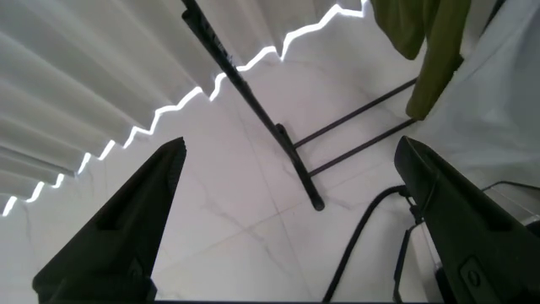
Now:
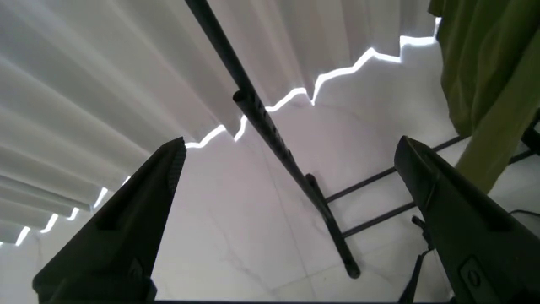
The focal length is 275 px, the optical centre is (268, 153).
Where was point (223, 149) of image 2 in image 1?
[199, 110]
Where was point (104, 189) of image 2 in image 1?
[87, 154]
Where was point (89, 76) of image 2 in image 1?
[59, 35]
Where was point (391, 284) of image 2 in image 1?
[352, 211]
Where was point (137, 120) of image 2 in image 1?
[112, 82]
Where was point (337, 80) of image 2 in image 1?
[305, 37]
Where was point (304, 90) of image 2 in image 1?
[273, 49]
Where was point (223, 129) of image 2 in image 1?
[199, 91]
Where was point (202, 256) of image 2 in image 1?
[184, 206]
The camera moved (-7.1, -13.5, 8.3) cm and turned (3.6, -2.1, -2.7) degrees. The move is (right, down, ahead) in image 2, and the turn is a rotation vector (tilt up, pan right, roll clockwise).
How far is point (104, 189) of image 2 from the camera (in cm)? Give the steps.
Same point in image 1: (87, 154)
Lens distortion: small
Without the rotation = (87, 154) rotated by (-3.6, 2.1, 2.7) degrees = (101, 163)
Parallax in y = 163 − 189 = -26 px
Pixels from centre = 163 − 153 = 10 px
Depth = (focal length × move down − pixels from centre × move ahead) ÷ parallax = (275 × (-13.5) − 10 × 8.3) ÷ (-26) = (-3712.5 − 83) ÷ (-26) = -3795.5 ÷ (-26) = 146.0 cm
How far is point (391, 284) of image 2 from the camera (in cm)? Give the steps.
Same point in image 1: (352, 211)
Lens distortion: small
Without the rotation = (352, 211) rotated by (-3.6, 2.1, 2.7) degrees = (361, 234)
Parallax in y = 234 − 284 = -50 px
Pixels from centre = 234 − 153 = 81 px
Depth = (focal length × move down − pixels from centre × move ahead) ÷ parallax = (275 × (-13.5) − 81 × 8.3) ÷ (-50) = (-3712.5 − 672.3) ÷ (-50) = -4384.8 ÷ (-50) = 87.7 cm
